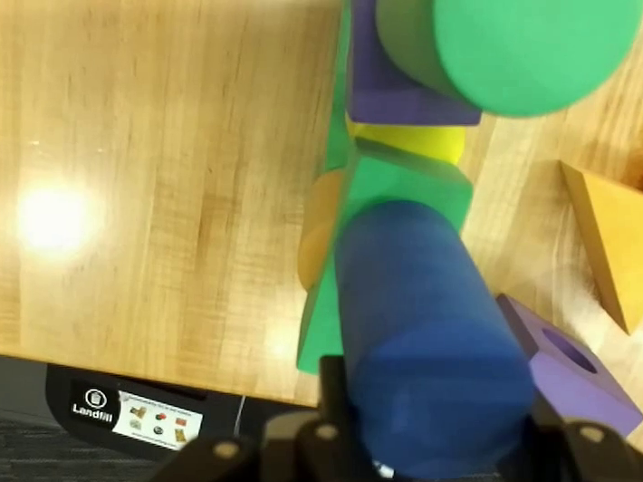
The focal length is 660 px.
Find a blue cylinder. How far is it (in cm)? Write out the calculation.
Pixel: (434, 356)
Edges: (346, 365), (503, 315)
Size in pixels = sqrt((503 - 346)^2 + (365 - 315)^2) = 165 px
Real size ≈ 3.7 cm
Depth = focal length * real size / size in pixels = 660 * 3.7 / 165 = 14.8 cm
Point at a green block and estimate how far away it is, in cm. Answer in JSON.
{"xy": [390, 175], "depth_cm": 19.8}
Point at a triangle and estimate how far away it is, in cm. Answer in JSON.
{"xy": [639, 234], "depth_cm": 35.4}
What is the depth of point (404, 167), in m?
0.197
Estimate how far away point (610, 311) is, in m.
0.396
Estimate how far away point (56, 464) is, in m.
1.720
